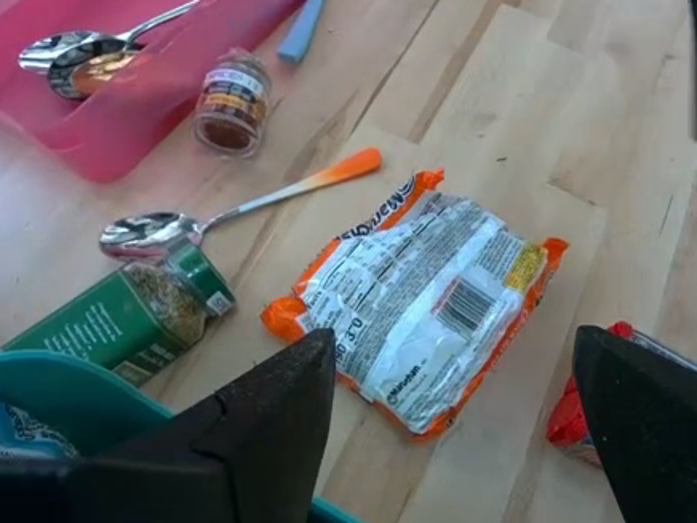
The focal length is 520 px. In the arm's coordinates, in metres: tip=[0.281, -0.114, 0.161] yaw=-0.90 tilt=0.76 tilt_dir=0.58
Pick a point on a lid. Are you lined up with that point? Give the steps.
Lid: at (187, 261)
Going straight down, the gripper lands at: (407, 422)
Error right in the picture ≈ -0.110 m
Error up in the picture ≈ 0.075 m
Picture right, in the arm's axes = (cos(yaw), sin(yaw)) = (cos(-0.90), sin(-0.90)) = (0.622, -0.783)
Picture up, in the arm's axes = (-sin(yaw), cos(yaw)) = (0.783, 0.622)
Move = error right × picture right + error up × picture up = -0.110 × (0.622, -0.783) + 0.075 × (0.783, 0.622) = (-0.010, 0.133) m
Goal = tip + move = (0.281, -0.114) + (-0.010, 0.133) = (0.271, 0.019) m
Distance to move = √((-0.010)² + 0.133²) = 0.133 m
Lined up (within 0.02 m)? 0.133 ≥ 0.02, so no
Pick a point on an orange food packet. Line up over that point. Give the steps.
Orange food packet: at (422, 285)
Going straight down, the gripper lands at: (407, 422)
Error right in the picture ≈ 0.007 m
Error up in the picture ≈ 0.066 m
Picture right, in the arm's axes = (cos(yaw), sin(yaw)) = (cos(-0.90), sin(-0.90)) = (0.622, -0.783)
Picture up, in the arm's axes = (-sin(yaw), cos(yaw)) = (0.783, 0.622)
Move = error right × picture right + error up × picture up = 0.007 × (0.622, -0.783) + 0.066 × (0.783, 0.622) = (0.056, 0.036) m
Goal = tip + move = (0.281, -0.114) + (0.056, 0.036) = (0.337, -0.078) m
Distance to move = √(0.056² + 0.036²) = 0.067 m
Lined up already (within 0.02 m)? 0.067 ≥ 0.02, so no
